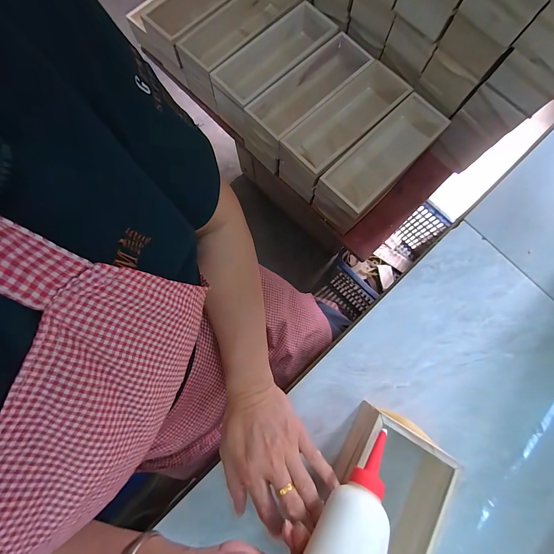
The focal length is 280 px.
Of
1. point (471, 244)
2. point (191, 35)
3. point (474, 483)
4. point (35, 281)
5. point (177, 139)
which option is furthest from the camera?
point (191, 35)

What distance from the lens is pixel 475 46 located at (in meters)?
0.481

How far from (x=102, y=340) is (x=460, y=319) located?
0.408 metres

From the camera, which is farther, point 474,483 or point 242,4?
point 242,4

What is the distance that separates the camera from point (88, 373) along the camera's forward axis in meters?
0.156

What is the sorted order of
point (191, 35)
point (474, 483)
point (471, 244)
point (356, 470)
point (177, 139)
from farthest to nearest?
point (191, 35) → point (471, 244) → point (474, 483) → point (356, 470) → point (177, 139)

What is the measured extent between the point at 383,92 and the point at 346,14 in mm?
179

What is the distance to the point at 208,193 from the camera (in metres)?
0.258

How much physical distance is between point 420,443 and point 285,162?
20.81 inches

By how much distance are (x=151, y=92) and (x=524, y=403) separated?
0.510 meters

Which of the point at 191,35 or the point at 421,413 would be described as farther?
the point at 191,35

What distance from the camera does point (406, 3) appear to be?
1.690 ft

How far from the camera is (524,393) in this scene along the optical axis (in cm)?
35.9

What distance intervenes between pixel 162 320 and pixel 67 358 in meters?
0.054

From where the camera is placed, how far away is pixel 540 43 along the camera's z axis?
42.5 centimetres

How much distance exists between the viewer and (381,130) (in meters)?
0.634

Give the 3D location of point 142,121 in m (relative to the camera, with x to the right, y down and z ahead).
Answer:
(-0.089, -0.103, 0.186)

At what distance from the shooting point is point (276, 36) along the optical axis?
2.150 feet

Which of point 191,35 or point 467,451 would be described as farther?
point 191,35

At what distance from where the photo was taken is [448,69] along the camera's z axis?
54.4 centimetres

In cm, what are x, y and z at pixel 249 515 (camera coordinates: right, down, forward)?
(-3.2, 27.8, 32.9)

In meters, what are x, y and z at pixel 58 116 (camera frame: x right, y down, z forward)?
(-0.138, -0.101, 0.178)

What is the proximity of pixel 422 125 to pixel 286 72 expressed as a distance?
0.309 meters
